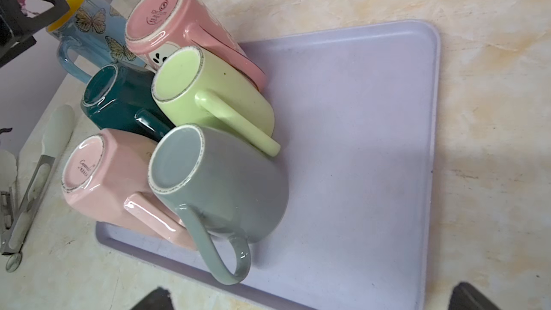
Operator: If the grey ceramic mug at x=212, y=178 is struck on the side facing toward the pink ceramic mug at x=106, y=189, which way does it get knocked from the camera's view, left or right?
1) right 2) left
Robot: 1
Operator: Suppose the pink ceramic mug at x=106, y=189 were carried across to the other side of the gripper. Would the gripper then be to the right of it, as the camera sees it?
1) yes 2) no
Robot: 2
